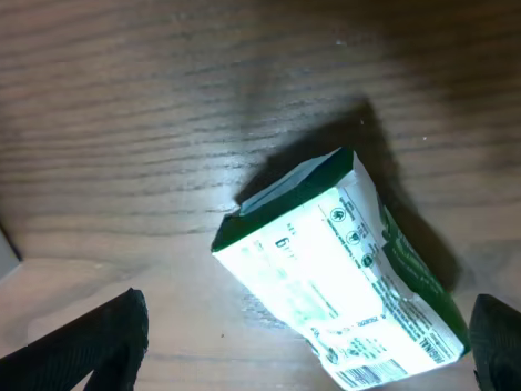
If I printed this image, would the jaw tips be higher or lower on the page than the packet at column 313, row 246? lower
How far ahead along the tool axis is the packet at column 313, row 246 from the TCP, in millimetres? ~17 millimetres
